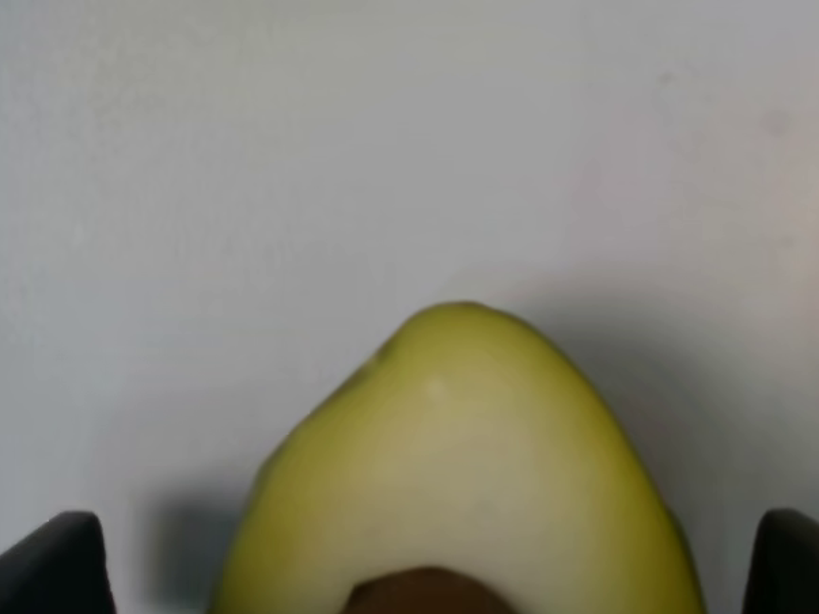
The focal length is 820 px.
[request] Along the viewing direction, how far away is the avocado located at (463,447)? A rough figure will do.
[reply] approximately 0.09 meters
